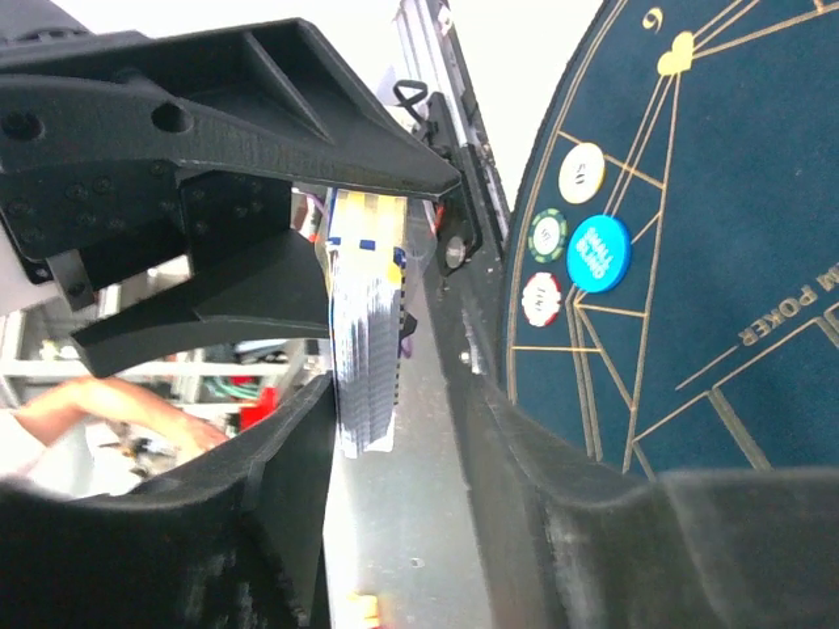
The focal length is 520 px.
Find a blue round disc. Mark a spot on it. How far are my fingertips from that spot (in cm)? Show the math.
Where the fingertips would meet: pixel (403, 385), depth ≈ 14.9 cm
Blue round disc: pixel (601, 245), depth ≈ 33.0 cm
Forward = object depth - fingertip depth = 33.0 - 14.9 = 18.1 cm
Right of the fingertips ≈ 12.0 cm
Down from the fingertips ≈ -6.6 cm
Total distance = √(forward² + right² + down²) = √(18.1² + 12.0² + (-6.6)²) = 22.7 cm
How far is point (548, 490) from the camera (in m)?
0.066
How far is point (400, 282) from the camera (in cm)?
12.5
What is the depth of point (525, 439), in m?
0.093
